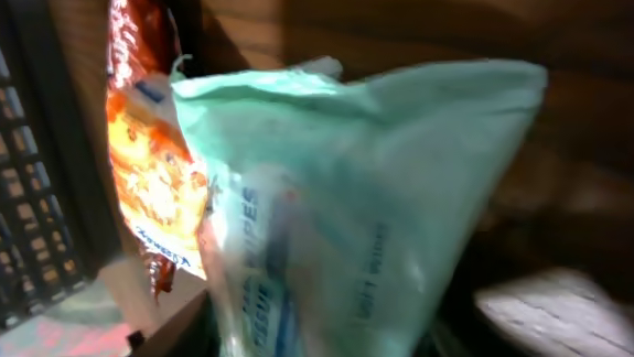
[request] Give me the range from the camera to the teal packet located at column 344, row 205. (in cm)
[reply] About 6.1 cm.
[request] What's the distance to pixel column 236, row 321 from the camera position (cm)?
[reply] Looks like 7.3 cm.
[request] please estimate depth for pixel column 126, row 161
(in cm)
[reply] Depth: 12.7 cm.
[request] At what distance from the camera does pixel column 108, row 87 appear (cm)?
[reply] Somewhere near 13.6 cm.
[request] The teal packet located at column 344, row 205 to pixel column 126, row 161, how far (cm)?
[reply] About 9.9 cm apart.
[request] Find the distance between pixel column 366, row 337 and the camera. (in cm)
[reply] Maybe 6.5 cm.
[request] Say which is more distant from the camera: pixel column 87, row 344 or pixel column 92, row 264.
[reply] That would be pixel column 87, row 344.
